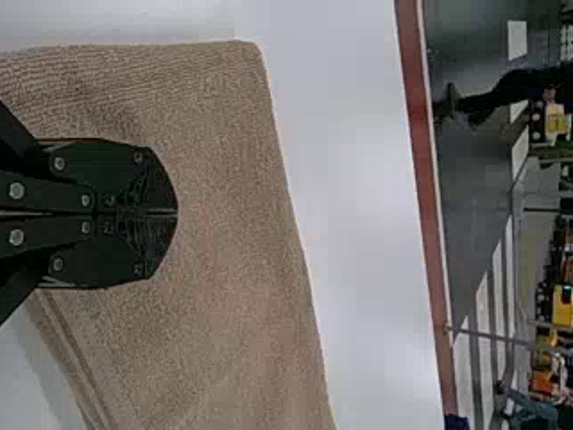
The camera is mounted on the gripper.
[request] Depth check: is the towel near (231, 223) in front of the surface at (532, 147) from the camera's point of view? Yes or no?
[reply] Yes
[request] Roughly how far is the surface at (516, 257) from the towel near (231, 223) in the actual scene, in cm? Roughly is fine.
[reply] 722 cm
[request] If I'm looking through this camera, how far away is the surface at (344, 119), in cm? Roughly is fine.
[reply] 42 cm
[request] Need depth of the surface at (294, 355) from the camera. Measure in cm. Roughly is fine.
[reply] 37 cm
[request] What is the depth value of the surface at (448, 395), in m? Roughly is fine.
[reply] 3.64 m
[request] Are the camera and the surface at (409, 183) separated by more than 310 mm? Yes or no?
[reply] Yes
